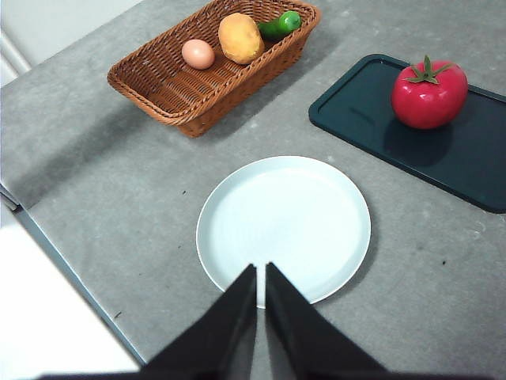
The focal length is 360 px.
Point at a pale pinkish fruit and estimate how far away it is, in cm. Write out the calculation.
Pixel: (198, 54)
Edge pixels: (186, 42), (210, 66)
Span in pixels = √((210 - 186)² + (66 - 42)²) = 34 px
Physical span ≈ 5.1 cm
Depth = focal length × physical span / span in pixels = 360 × 5.1 / 34 = 54.0 cm
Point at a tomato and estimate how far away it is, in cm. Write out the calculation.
Pixel: (428, 93)
Edge pixels: (394, 85), (463, 103)
Span in pixels = √((463 - 394)² + (103 - 85)²) = 71 px
Physical span ≈ 7.7 cm
Depth = focal length × physical span / span in pixels = 360 × 7.7 / 71 = 39.0 cm
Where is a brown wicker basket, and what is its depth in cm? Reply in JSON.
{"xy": [158, 95], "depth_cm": 57.0}
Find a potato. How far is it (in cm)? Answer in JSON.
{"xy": [240, 36], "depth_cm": 52.3}
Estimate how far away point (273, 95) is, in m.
0.531
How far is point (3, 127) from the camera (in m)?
0.607
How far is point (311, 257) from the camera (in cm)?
36.7
